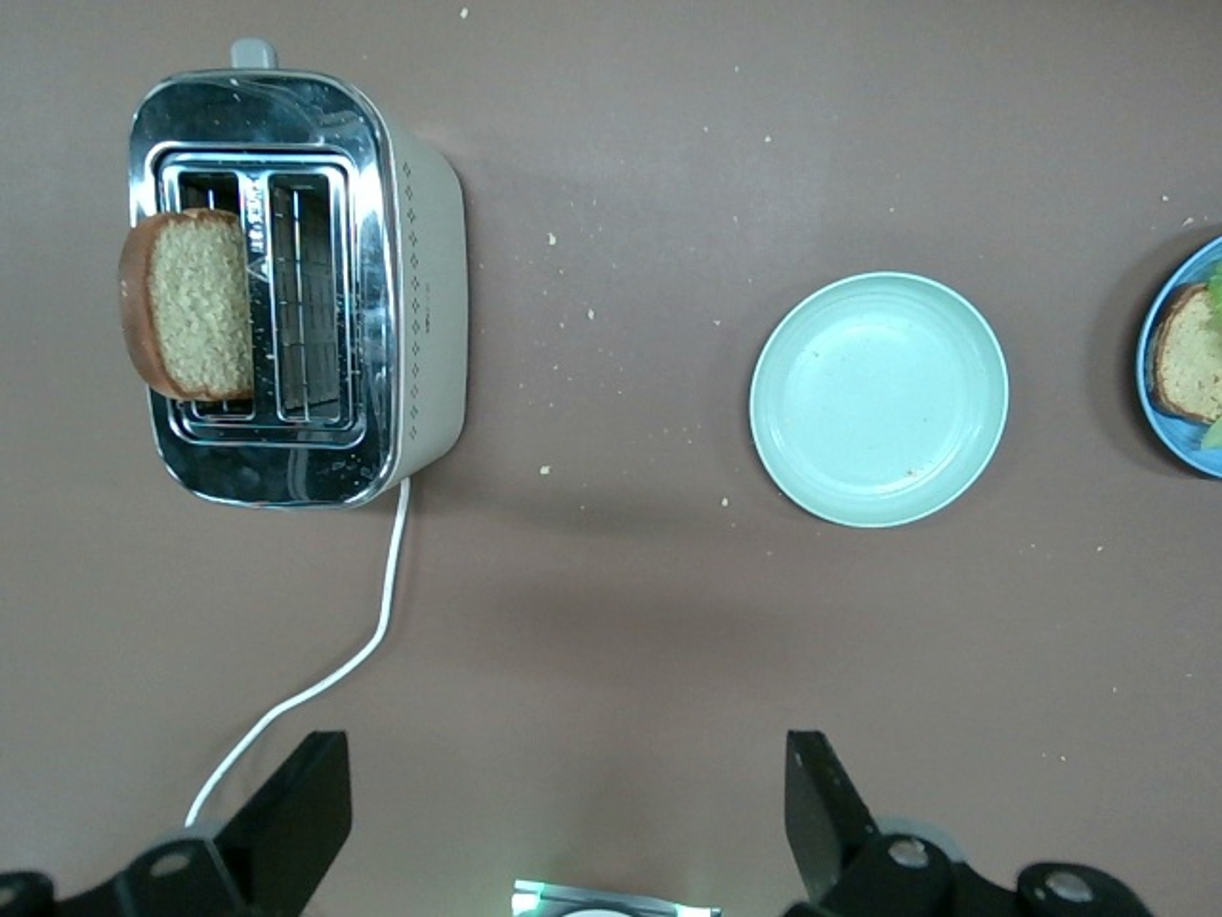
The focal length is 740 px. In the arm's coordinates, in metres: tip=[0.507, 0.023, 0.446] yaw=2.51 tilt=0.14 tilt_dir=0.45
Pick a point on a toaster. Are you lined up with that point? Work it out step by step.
Toaster: pixel (421, 249)
Going straight down, the gripper lands at: (641, 424)
Error right in the picture ≈ -0.132 m
Error up in the picture ≈ 0.133 m
Picture right, in the arm's axes = (cos(yaw), sin(yaw)) = (cos(2.51), sin(2.51)) = (-0.807, 0.590)
Picture up, in the arm's axes = (-sin(yaw), cos(yaw)) = (-0.590, -0.807)
Move = error right × picture right + error up × picture up = -0.132 × (-0.807, 0.590) + 0.133 × (-0.590, -0.807) = (0.028, -0.185) m
Target = tip + move = (0.507, 0.023) + (0.028, -0.185) = (0.535, -0.162) m
Distance to move = √(0.028² + (-0.185)²) = 0.187 m
Lined up (within 0.02 m)? 0.187 ≥ 0.02, so no
